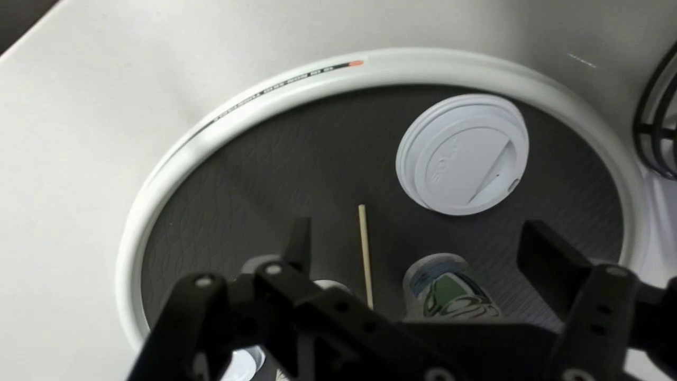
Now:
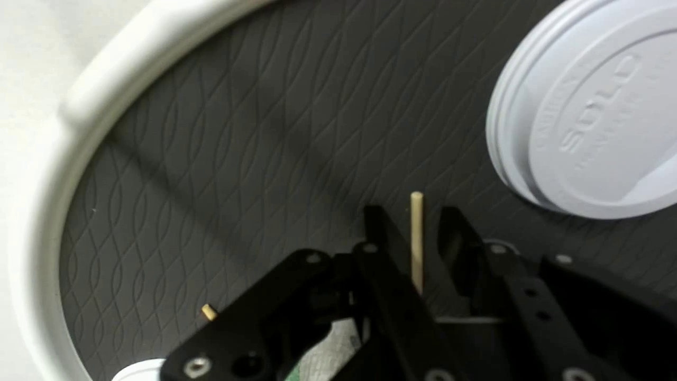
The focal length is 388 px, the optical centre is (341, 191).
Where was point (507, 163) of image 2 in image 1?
[408, 189]
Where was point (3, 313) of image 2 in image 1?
[92, 294]
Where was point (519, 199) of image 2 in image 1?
[419, 206]
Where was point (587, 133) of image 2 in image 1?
[443, 173]
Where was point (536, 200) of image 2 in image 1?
[426, 206]
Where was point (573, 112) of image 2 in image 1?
[433, 164]
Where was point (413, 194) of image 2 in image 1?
[359, 206]
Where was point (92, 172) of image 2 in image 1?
[172, 202]
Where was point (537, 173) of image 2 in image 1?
[421, 194]
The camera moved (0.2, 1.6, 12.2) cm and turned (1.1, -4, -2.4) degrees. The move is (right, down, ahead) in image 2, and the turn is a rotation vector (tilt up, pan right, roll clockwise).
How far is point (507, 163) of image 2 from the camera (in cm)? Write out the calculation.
In image 1: (408, 189)
Lens distortion: small
Corrected for the turn = (408, 189) rotated by (-1.1, 4, 2.4) degrees = (436, 200)
Parallax in x = 436 - 507 = -71 px
Pixels from centre = 436 - 341 = 95 px
Depth = (focal length * move right - pixels from centre * move ahead) / parallax = (388 * 0.2 - 95 * 12.2) / (-71) = (77.6 - 1159) / (-71) = -1081.4 / (-71) = 15.2 cm
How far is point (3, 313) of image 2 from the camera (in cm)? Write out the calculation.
In image 1: (92, 294)
Lens distortion: small
Corrected for the turn = (92, 294) rotated by (-1.1, 4, 2.4) degrees = (124, 288)
Parallax in x = 124 - 3 = 121 px
Pixels from centre = 124 - 341 = -217 px
Depth = (focal length * move right - pixels from centre * move ahead) / parallax = (388 * 0.2 - (-217) * 12.2) / 121 = (77.6 - (-2647.4)) / 121 = 2725 / 121 = 22.5 cm
